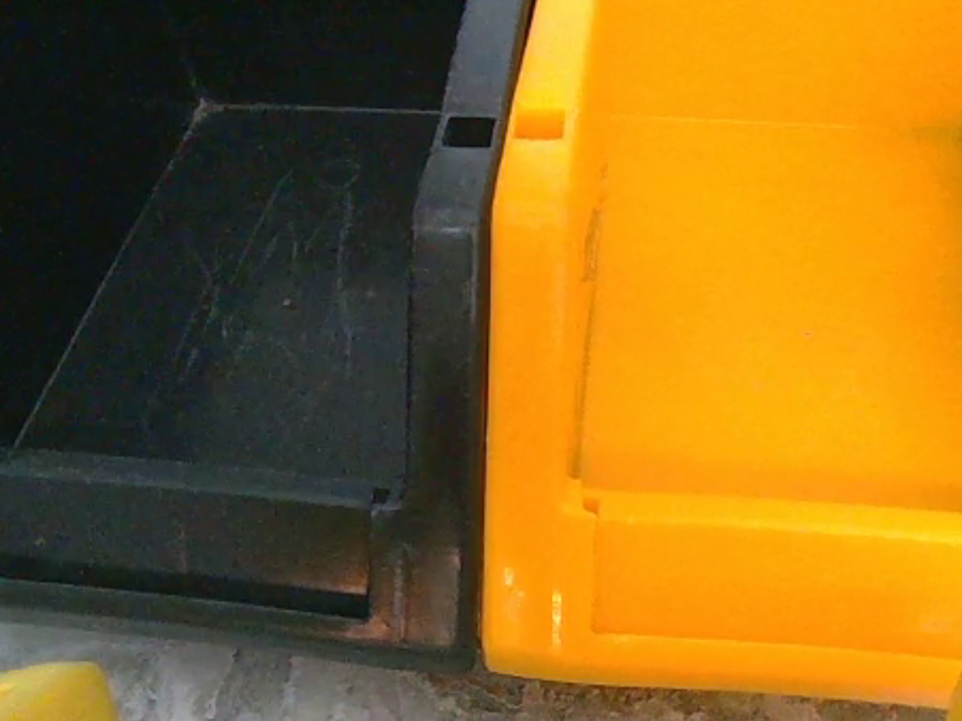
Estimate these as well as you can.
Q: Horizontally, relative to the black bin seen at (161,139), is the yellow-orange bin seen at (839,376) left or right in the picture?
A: Right
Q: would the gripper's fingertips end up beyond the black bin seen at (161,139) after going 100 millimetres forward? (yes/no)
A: No
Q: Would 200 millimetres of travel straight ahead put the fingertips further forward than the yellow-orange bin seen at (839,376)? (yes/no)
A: Yes
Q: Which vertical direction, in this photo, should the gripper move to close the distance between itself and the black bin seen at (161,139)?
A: Up
